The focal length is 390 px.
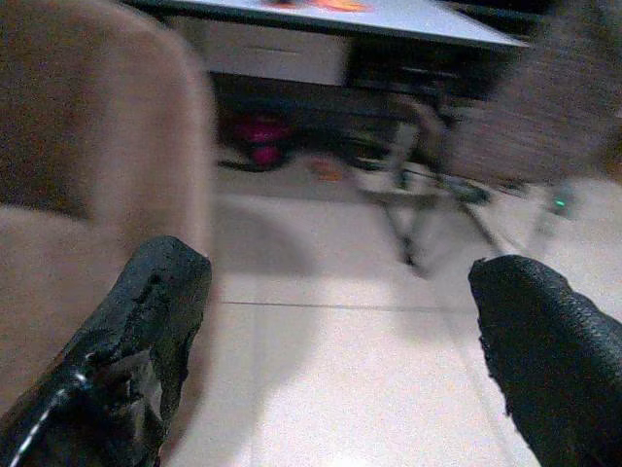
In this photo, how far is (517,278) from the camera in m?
0.08

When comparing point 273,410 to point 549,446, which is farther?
point 273,410

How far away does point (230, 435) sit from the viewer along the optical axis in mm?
824

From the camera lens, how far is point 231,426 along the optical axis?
83.8cm

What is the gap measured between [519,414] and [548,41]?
3.155ft

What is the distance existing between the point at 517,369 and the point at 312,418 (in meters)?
0.88

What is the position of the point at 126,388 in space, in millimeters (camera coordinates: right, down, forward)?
(-28, 24, 60)

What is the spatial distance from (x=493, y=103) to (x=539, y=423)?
981 millimetres

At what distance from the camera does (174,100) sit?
1.752ft

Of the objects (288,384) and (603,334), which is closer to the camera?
(603,334)

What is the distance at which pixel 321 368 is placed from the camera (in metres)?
0.97

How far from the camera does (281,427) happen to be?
848 millimetres

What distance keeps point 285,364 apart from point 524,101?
0.83 m

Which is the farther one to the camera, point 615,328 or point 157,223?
point 157,223

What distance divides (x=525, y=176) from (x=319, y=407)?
807mm

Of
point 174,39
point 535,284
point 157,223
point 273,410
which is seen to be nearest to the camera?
point 535,284

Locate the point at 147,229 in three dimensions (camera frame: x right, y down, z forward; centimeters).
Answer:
(-20.2, -0.2, 49.0)

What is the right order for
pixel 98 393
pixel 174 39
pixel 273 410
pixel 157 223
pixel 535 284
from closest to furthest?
pixel 98 393, pixel 535 284, pixel 157 223, pixel 174 39, pixel 273 410

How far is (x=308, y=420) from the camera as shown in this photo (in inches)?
34.05

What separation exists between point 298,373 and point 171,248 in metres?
0.93

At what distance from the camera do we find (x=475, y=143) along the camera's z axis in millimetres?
990

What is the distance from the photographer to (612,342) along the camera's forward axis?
0.06 metres

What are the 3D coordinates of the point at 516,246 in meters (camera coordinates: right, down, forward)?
(0.761, 0.059, 1.432)
